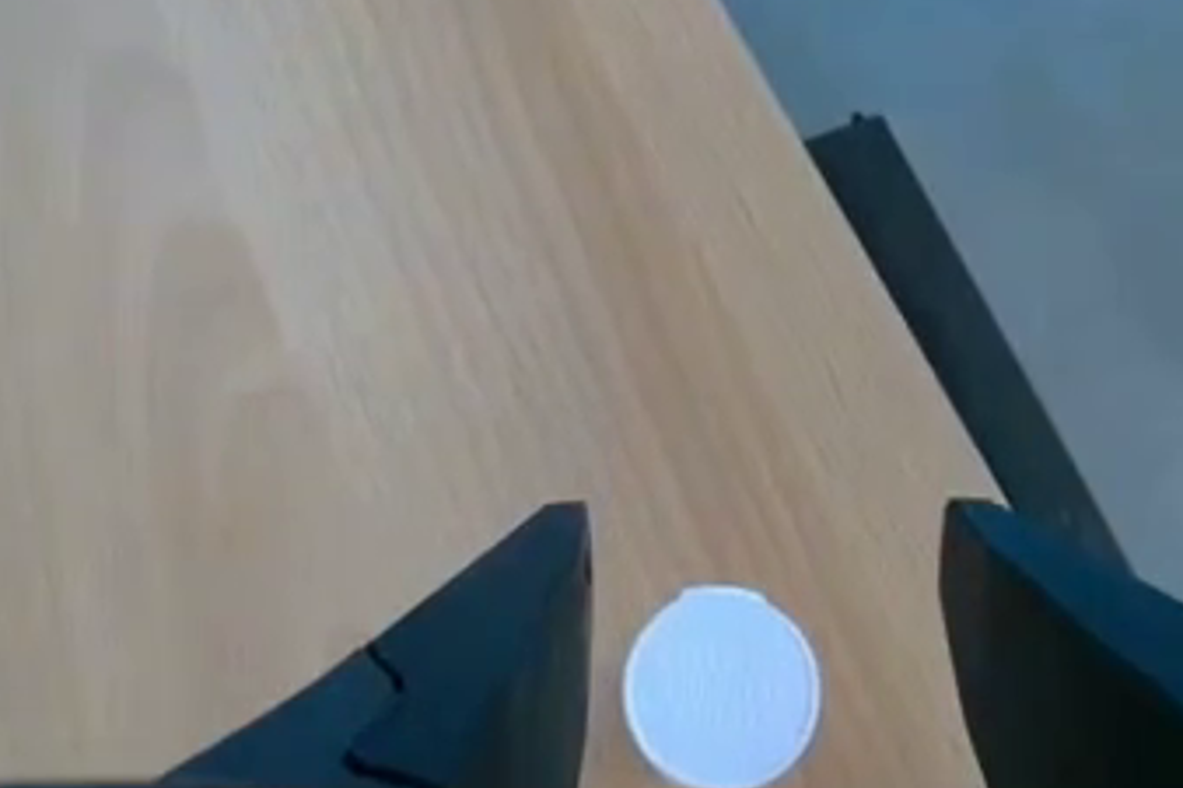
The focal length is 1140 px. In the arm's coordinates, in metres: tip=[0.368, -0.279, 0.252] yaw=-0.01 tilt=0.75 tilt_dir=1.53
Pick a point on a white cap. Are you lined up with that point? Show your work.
White cap: pixel (719, 667)
Where the gripper would land, going straight down: (749, 624)
Offset right in the image ≈ -0.004 m
Offset up in the image ≈ -0.005 m
Image right, in the arm's axes = (cos(yaw), sin(yaw)) = (cos(-0.01), sin(-0.01)) = (1.000, -0.010)
Image up, in the arm's axes = (-sin(yaw), cos(yaw)) = (0.010, 1.000)
Move = offset right × image right + offset up × image up = -0.004 × (1.000, -0.010) + (-0.005) × (0.010, 1.000) = (-0.004, -0.005) m
Goal = tip + move = (0.368, -0.279) + (-0.004, -0.005) = (0.364, -0.284) m
Length of the move = √((-0.004)² + (-0.005)²) = 0.006 m
Lined up (within 0.02 m)? 0.006 < 0.02, so yes
